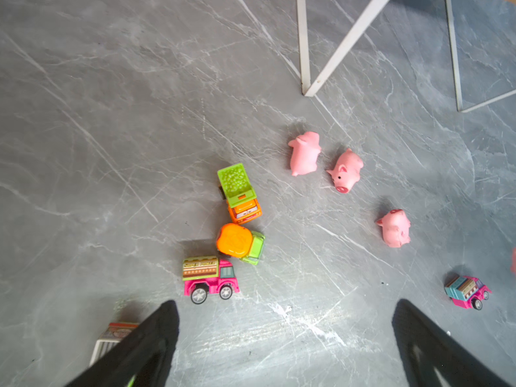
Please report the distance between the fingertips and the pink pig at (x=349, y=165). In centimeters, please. 18.5 cm
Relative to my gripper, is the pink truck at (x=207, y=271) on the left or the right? left
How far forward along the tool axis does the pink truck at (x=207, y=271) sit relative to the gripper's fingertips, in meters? 0.080 m
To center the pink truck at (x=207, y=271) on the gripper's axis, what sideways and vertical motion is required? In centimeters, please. left 6.8 cm; down 6.0 cm
